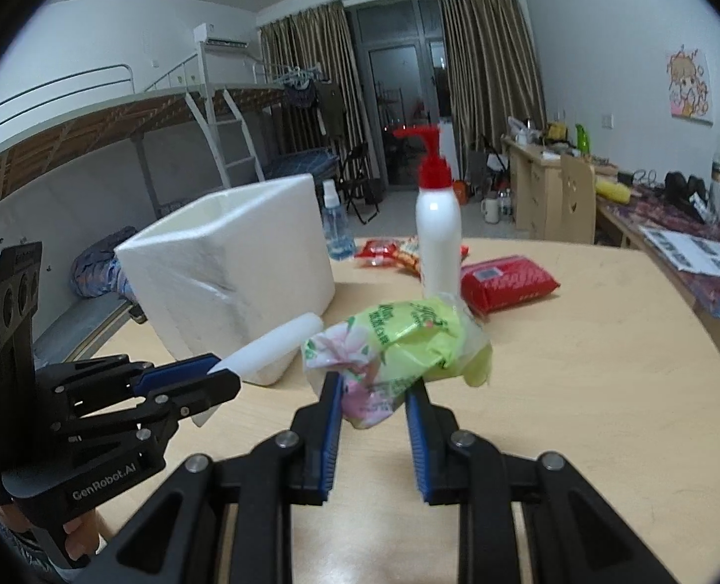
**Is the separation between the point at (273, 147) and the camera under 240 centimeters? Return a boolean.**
False

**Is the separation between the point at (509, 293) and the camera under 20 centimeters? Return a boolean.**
False

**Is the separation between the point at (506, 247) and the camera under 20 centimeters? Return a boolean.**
False

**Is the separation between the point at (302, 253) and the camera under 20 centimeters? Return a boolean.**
False

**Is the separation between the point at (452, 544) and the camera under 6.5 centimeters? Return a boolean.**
False

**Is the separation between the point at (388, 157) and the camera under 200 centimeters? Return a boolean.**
False

